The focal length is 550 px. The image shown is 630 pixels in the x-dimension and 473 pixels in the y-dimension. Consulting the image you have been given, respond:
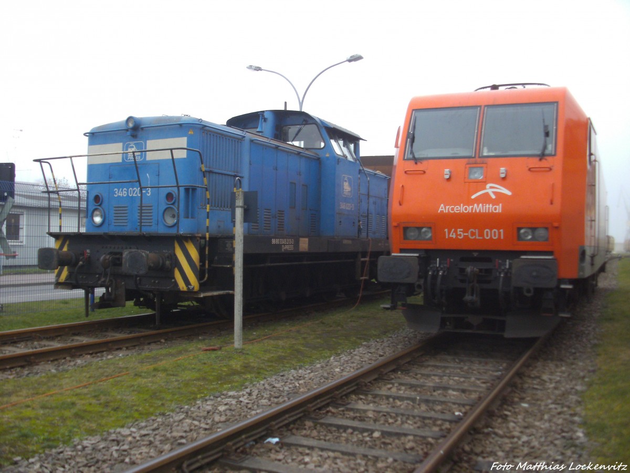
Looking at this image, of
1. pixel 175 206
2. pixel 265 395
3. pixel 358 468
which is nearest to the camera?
pixel 358 468

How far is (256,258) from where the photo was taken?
31.6ft

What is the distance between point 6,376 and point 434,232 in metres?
5.30

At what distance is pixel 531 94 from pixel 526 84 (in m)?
0.82

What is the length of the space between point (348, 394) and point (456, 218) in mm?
2848

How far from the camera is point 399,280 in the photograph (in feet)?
23.1

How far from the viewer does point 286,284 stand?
10852 millimetres

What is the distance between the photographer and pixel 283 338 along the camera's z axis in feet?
27.2

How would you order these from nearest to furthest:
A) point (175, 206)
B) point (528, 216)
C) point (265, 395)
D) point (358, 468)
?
point (358, 468)
point (265, 395)
point (528, 216)
point (175, 206)

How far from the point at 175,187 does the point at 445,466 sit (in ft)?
20.4

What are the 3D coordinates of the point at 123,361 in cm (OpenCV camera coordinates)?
(-233, 152, 662)

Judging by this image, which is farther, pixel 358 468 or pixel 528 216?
pixel 528 216

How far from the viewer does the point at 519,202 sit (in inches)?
262

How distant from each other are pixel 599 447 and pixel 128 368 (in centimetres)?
479

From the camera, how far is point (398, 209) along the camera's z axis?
24.1 feet

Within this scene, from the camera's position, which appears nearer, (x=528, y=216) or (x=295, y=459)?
(x=295, y=459)

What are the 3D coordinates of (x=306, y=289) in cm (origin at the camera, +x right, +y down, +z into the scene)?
(-17, 110, 1141)

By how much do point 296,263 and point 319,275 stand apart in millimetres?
1600

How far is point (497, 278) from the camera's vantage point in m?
6.80

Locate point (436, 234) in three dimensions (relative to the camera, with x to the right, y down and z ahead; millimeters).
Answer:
(1579, -24, 7121)

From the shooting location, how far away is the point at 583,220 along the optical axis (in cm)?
702

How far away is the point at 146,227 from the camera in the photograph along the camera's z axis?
900cm

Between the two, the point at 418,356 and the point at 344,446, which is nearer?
the point at 344,446
